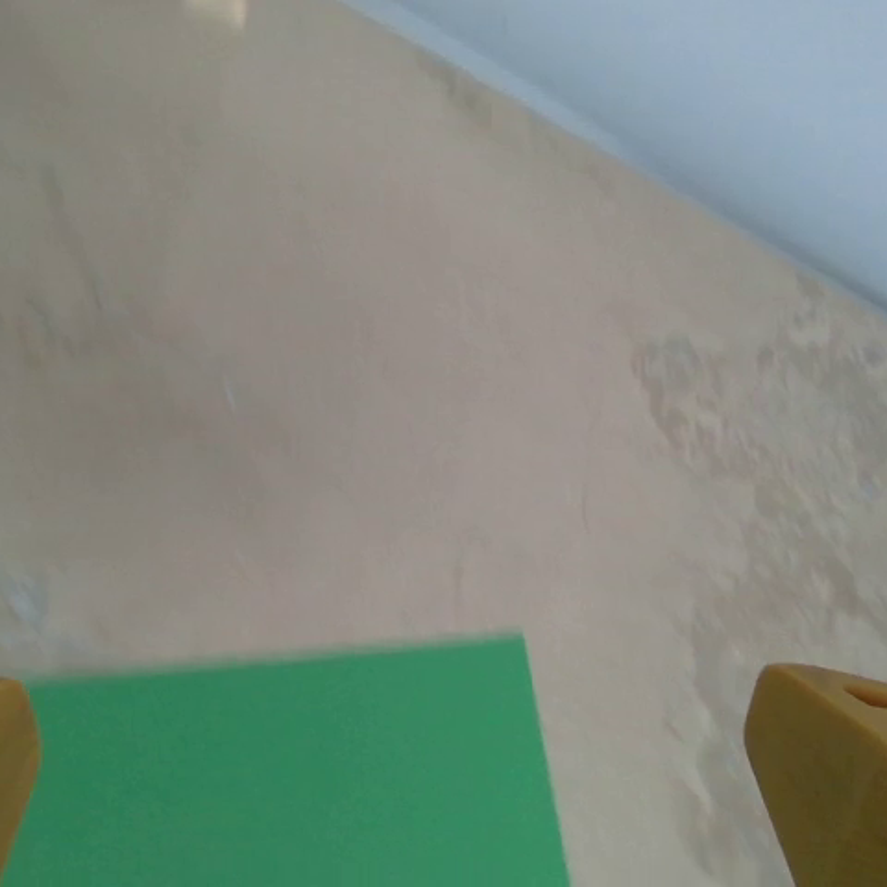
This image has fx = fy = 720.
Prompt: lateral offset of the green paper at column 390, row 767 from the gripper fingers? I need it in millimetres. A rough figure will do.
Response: 3 mm to the right

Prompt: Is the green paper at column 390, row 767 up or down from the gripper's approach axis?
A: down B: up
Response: A: down

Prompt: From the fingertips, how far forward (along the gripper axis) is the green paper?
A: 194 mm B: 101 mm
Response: B: 101 mm

